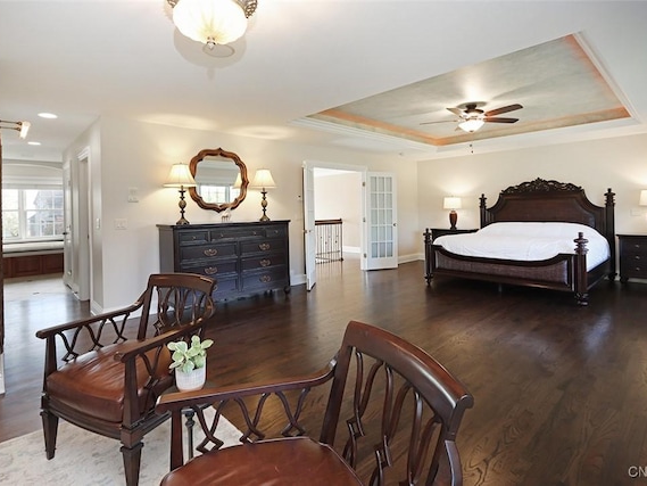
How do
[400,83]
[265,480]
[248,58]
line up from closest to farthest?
[265,480] → [248,58] → [400,83]

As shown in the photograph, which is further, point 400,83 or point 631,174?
point 631,174

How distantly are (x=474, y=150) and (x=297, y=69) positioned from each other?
5593 millimetres

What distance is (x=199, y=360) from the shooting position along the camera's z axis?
58.7 inches

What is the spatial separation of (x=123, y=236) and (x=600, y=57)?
508cm

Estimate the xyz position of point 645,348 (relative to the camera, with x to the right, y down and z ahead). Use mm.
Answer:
(2701, 888, 3228)

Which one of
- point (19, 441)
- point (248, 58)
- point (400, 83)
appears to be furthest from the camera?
point (400, 83)

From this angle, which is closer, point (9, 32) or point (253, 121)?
point (9, 32)

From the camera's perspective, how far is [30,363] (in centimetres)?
307

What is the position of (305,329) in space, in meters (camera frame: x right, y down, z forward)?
(-0.19, 0.90, 3.88)

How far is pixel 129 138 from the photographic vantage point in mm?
4421

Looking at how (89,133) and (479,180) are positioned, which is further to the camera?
(479,180)

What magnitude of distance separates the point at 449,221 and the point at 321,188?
446cm

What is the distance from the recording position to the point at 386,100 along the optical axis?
470 cm

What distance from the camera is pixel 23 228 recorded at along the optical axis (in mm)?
7968

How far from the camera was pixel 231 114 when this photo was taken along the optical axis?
14.2 feet

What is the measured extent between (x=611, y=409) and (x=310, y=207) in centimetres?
469

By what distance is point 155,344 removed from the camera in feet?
5.33

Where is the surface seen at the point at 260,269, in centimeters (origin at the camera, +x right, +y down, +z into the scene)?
(-89, 37, 525)

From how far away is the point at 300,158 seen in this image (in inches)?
249

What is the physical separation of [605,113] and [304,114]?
443 cm

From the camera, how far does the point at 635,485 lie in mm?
1674

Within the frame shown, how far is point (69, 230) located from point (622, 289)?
8.75 metres
